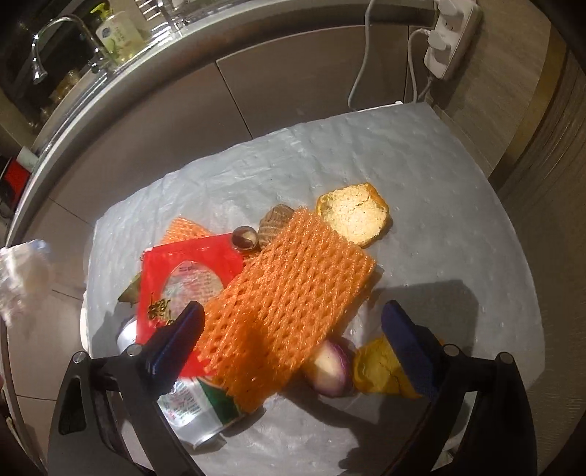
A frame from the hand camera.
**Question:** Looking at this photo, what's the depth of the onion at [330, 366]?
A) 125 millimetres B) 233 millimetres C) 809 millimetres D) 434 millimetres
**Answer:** A) 125 millimetres

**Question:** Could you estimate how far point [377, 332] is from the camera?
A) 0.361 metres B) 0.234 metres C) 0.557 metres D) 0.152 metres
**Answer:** D) 0.152 metres

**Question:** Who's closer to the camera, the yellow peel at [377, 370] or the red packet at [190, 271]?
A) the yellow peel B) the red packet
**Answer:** A) the yellow peel

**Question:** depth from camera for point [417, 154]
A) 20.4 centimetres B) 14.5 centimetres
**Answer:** A) 20.4 centimetres

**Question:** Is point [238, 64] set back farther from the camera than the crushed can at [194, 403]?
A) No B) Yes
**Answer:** B) Yes

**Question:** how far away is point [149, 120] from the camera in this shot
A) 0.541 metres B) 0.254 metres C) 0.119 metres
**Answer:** B) 0.254 metres

